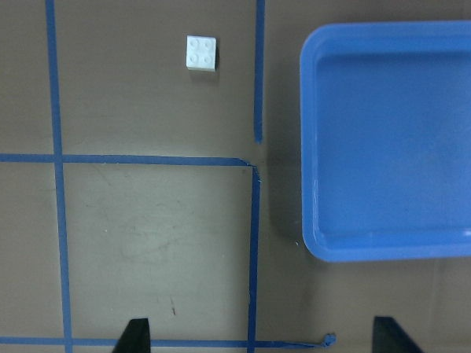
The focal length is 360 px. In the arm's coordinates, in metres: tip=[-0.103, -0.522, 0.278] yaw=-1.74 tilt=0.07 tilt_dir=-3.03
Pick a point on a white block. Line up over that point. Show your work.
White block: pixel (200, 58)
Going straight down, the gripper lands at: (240, 194)
Gap right in the image: about -0.045 m
Gap up in the image: about 0.161 m
Image right, in the arm's axes = (cos(yaw), sin(yaw)) = (cos(-1.74), sin(-1.74)) = (-0.168, -0.986)
Image up, in the arm's axes = (-sin(yaw), cos(yaw)) = (0.986, -0.168)
Move = gap right * image right + gap up * image up = -0.045 * (-0.168, -0.986) + 0.161 * (0.986, -0.168) = (0.166, 0.017) m
Goal = tip + move = (-0.103, -0.522) + (0.166, 0.017) = (0.063, -0.505) m
Length of the move = sqrt(0.166^2 + 0.017^2) = 0.167 m
Lined up before moving (within 0.02 m)? 0.167 >= 0.02, so no
